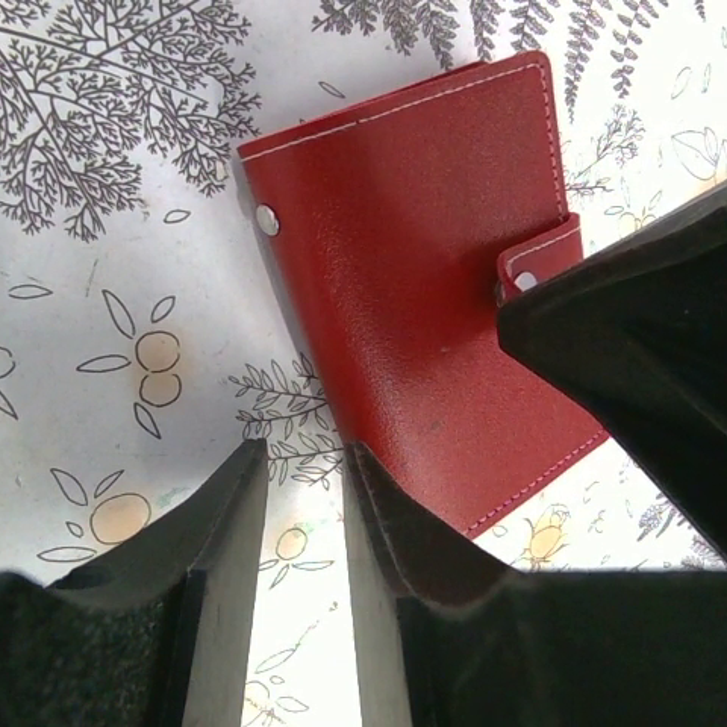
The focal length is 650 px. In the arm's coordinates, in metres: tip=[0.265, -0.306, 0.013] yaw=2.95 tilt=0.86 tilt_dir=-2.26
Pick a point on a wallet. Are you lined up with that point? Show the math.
Wallet: at (417, 220)
Spot straight below the gripper: (290, 444)
Error right in the picture ≈ 0.022 m
Error up in the picture ≈ 0.052 m
Picture right, in the arm's axes = (cos(yaw), sin(yaw)) = (cos(2.95), sin(2.95)) = (-0.982, 0.190)
Picture up, in the arm's axes = (-sin(yaw), cos(yaw)) = (-0.190, -0.982)
Move = error right × picture right + error up × picture up = 0.022 × (-0.982, 0.190) + 0.052 × (-0.190, -0.982) = (-0.031, -0.047) m
Goal = tip + move = (0.265, -0.306) + (-0.031, -0.047) = (0.234, -0.353) m
Distance to move = √((-0.031)² + (-0.047)²) = 0.056 m
Lined up (within 0.02 m)? 0.056 ≥ 0.02, so no
